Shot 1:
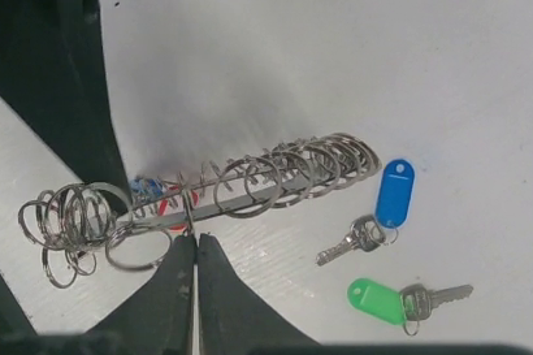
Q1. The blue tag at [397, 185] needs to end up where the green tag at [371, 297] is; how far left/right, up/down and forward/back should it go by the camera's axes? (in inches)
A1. 0.6 to the left, then 3.1 down, then 0.3 forward

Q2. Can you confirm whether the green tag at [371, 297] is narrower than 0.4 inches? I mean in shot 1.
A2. No

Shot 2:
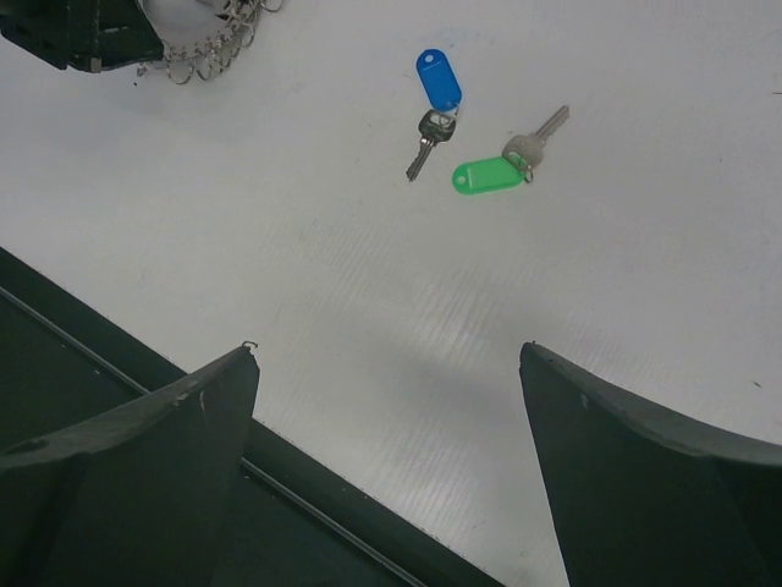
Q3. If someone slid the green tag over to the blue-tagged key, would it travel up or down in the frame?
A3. up

